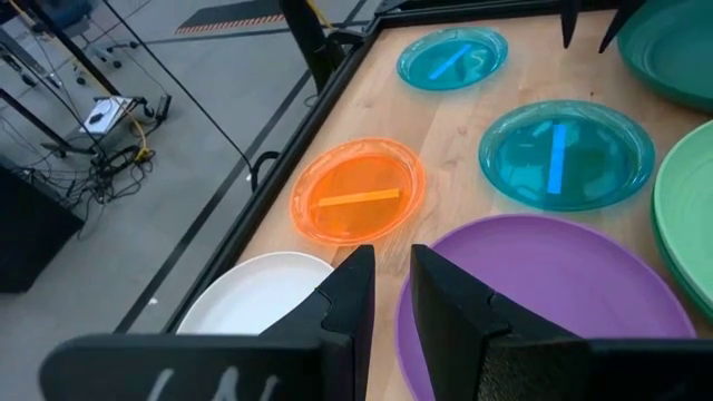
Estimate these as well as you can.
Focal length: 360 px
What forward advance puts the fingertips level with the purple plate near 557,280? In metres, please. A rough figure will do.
0.16 metres in the pointing direction.
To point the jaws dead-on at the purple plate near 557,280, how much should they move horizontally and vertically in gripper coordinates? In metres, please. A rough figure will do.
Shift 0.15 metres right and 0.10 metres down.
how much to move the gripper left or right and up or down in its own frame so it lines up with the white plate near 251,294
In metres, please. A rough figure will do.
Move 0.12 metres left and 0.16 metres down.
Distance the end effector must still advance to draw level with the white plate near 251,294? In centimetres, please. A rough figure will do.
Something like 22 centimetres.
